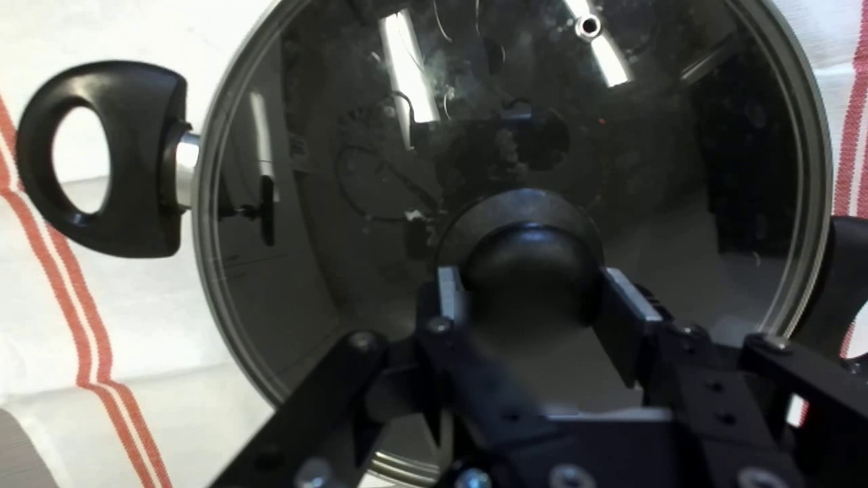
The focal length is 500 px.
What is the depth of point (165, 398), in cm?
37.7
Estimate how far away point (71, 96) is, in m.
0.208
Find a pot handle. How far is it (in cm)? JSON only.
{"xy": [136, 163], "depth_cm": 21.6}
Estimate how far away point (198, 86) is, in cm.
29.8
